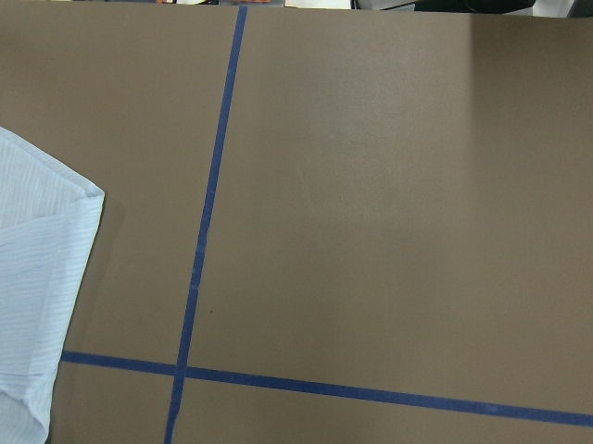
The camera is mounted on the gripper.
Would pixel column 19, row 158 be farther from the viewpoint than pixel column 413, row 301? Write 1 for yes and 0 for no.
1

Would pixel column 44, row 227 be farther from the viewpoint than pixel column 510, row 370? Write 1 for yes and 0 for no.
1

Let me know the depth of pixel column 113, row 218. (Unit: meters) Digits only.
0.443

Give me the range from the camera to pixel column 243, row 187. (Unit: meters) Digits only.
0.439

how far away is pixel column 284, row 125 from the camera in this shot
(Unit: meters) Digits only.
0.451

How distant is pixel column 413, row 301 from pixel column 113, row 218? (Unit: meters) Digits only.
0.311

